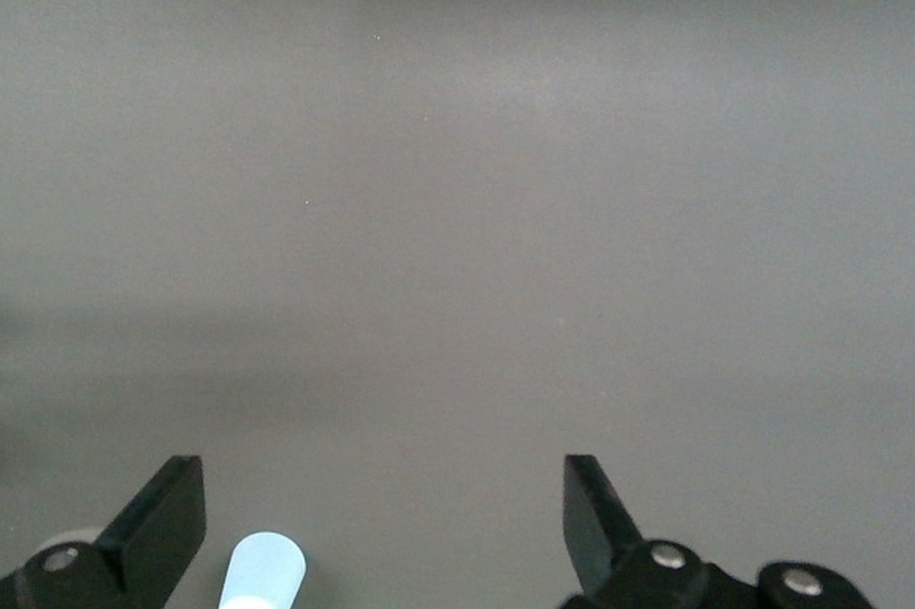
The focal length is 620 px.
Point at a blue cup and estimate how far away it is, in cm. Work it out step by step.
Location: (262, 586)
Endpoints: (225, 578), (294, 601)
Apparent size = sqrt((294 - 225)**2 + (601 - 578)**2) = 73 px
Physical size ~ 6.8 cm
Depth = focal length * physical size / apparent size = 620 * 6.8 / 73 = 57.8 cm
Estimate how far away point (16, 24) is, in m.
0.52
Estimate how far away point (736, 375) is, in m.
0.59
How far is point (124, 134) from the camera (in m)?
0.54
